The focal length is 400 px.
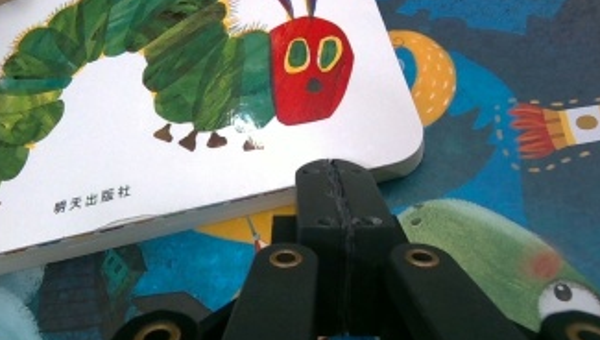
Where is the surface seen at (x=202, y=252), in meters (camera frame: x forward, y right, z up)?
(0.119, -0.029, -0.024)

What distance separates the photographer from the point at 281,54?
0.13 meters

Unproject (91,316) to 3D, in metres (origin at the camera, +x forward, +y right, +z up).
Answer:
(0.118, -0.062, -0.044)

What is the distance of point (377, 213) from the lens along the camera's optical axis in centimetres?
7.4

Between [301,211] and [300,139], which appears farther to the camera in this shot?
[300,139]

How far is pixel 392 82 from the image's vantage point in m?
0.10

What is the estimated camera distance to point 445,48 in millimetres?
131

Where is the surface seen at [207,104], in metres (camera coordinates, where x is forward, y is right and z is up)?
(0.113, -0.026, 0.018)

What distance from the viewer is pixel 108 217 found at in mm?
112

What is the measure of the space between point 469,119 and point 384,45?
33 millimetres

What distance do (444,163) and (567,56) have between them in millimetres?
51

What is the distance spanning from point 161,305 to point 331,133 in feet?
0.23

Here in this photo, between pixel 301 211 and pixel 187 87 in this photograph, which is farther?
pixel 187 87

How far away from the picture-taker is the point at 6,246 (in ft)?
0.39

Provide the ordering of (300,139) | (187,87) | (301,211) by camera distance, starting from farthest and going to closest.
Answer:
(187,87) → (300,139) → (301,211)

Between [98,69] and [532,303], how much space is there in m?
0.15

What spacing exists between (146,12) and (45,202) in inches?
3.24

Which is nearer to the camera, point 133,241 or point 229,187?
point 229,187

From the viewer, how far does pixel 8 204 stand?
0.13 meters

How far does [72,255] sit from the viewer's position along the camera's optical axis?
0.13 meters

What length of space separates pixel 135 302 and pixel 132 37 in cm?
9.5

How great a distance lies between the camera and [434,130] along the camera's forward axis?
11.8 centimetres

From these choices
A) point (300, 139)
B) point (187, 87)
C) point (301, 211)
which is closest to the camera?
point (301, 211)
